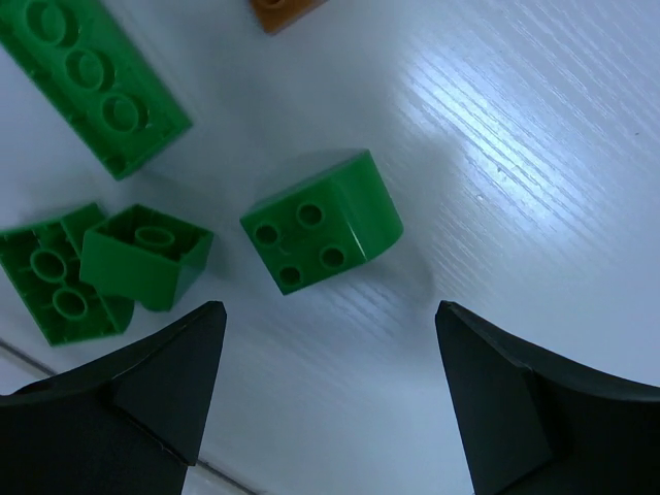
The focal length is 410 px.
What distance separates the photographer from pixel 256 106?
136 mm

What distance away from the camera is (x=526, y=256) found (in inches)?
5.89

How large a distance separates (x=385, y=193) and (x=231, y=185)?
0.06 m

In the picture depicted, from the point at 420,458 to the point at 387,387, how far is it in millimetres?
45

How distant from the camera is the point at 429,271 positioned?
15.5 centimetres

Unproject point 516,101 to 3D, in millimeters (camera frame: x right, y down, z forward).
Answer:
(58, -49, 130)

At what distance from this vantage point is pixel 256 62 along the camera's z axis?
0.430 feet

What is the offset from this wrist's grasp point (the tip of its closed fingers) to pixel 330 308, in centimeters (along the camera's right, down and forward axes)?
(0.0, 0.1, 1.5)

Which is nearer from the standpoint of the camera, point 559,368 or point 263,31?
point 559,368

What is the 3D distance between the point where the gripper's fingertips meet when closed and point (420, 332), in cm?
4.2

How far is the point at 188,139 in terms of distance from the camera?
142 mm

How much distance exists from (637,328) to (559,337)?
1.17 inches

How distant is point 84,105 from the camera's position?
0.434 ft

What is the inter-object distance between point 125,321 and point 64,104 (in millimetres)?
78

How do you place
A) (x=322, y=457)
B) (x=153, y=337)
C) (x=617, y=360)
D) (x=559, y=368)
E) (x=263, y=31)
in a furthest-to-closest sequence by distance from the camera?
(x=322, y=457)
(x=617, y=360)
(x=263, y=31)
(x=153, y=337)
(x=559, y=368)

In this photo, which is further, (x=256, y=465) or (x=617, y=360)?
(x=256, y=465)

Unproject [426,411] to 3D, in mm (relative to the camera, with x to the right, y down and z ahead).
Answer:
(40, 71, 181)

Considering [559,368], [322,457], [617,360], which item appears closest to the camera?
[559,368]

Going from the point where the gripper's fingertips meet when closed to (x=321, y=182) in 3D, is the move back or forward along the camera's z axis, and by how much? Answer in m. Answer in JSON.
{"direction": "back", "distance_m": 0.024}

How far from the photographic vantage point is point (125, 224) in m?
0.14

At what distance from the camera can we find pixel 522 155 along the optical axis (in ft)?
0.45

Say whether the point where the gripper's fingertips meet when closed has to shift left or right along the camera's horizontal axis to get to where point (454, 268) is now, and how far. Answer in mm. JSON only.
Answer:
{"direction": "right", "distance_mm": 47}

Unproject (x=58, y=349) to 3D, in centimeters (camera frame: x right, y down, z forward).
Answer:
(-12.6, 4.4, 18.1)

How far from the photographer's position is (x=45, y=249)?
0.458ft

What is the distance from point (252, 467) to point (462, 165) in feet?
0.57

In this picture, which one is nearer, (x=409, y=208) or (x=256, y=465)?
(x=409, y=208)

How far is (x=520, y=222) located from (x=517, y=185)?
0.01 m
